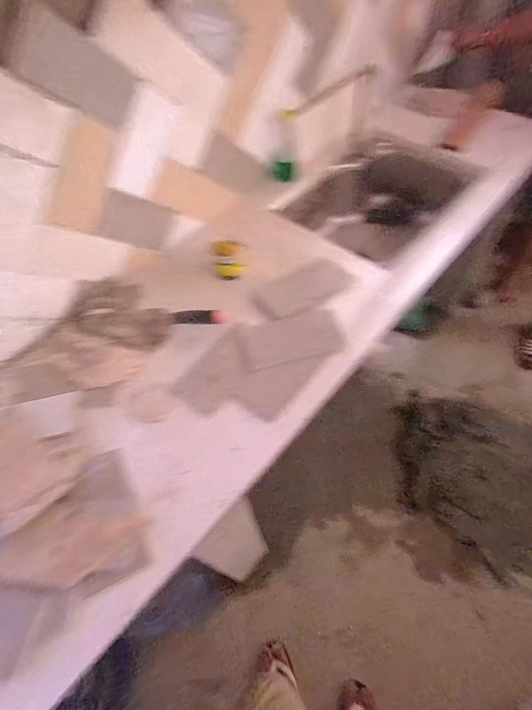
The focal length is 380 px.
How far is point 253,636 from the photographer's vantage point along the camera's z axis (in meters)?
1.194

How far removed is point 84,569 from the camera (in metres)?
0.559

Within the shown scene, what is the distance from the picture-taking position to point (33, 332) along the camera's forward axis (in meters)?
0.807

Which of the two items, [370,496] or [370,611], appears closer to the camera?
[370,611]

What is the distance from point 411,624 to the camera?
1.263 meters

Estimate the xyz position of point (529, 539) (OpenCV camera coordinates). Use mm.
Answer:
(898, 626, 1280)

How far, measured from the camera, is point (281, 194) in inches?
44.81

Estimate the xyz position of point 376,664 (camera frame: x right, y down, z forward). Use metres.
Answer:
(0.363, 1.009, 1.237)

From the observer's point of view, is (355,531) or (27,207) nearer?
(27,207)

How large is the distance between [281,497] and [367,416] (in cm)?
49.8

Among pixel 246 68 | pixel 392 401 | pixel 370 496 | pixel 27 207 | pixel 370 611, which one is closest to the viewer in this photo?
pixel 27 207

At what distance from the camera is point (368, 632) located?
127.3 cm

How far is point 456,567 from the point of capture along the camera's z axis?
50.02 inches

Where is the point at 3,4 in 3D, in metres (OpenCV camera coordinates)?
(-0.345, -0.461, 0.511)

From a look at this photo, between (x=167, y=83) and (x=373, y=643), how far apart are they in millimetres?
1664

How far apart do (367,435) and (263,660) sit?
824mm

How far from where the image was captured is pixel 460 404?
1.577m

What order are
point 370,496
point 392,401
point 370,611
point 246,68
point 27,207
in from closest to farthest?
1. point 27,207
2. point 246,68
3. point 370,611
4. point 370,496
5. point 392,401

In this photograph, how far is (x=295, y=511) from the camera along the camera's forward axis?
1.382 metres

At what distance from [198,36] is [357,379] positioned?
47.79 inches

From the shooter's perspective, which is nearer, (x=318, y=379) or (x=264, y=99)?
(x=318, y=379)

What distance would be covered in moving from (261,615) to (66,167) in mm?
1331

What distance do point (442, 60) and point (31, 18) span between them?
1.658 meters
